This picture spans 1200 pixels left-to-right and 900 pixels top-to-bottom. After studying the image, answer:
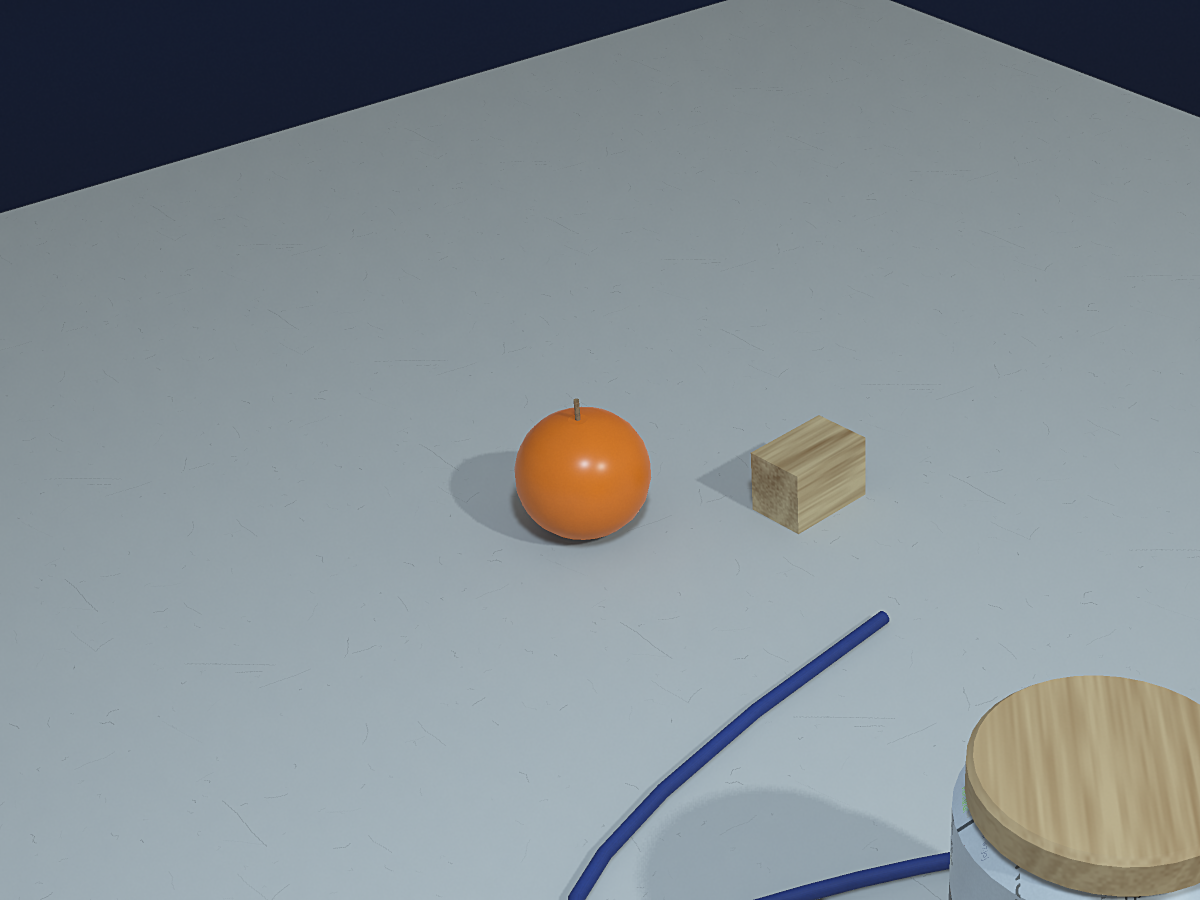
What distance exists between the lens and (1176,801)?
0.54 metres

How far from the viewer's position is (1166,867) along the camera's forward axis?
52.1 centimetres

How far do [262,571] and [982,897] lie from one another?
0.42m

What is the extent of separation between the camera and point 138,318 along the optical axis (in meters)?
1.10

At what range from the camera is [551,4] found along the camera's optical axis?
344.0 cm

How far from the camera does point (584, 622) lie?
828 millimetres

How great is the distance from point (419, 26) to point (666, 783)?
9.262 feet

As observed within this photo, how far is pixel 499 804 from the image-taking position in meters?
0.73

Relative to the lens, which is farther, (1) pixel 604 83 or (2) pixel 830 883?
(1) pixel 604 83

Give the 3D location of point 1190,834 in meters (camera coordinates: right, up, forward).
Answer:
(0.162, -0.105, 0.526)

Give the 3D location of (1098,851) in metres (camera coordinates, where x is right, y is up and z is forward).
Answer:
(0.136, -0.109, 0.523)

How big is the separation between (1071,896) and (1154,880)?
2.3 cm

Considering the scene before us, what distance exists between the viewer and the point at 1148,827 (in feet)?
1.74

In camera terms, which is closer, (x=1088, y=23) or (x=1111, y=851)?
(x=1111, y=851)

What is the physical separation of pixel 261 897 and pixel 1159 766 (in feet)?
1.08

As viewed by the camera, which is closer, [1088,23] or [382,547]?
[382,547]

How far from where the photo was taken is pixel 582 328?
3.451 ft
